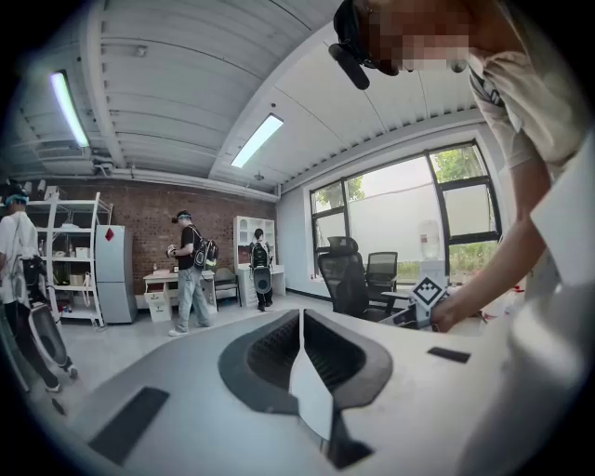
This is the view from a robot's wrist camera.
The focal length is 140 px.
estimated 3D distance, the point at (x=309, y=252) to the point at (x=279, y=255) (m): 1.05
true distance the point at (x=204, y=213) to the point at (x=204, y=169) (m): 0.98
the point at (x=309, y=252) z distance from camera (m): 3.27
closer: the point at (x=279, y=255) or the point at (x=204, y=213): point at (x=204, y=213)
the point at (x=174, y=202) observed depth (m): 2.28
the point at (x=204, y=169) distance from lens (m): 2.57
